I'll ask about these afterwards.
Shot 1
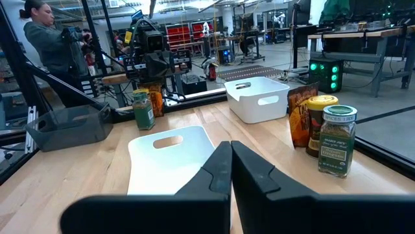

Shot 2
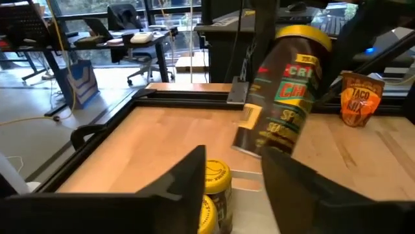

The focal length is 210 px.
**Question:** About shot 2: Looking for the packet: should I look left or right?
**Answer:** right

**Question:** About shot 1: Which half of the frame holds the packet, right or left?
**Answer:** right

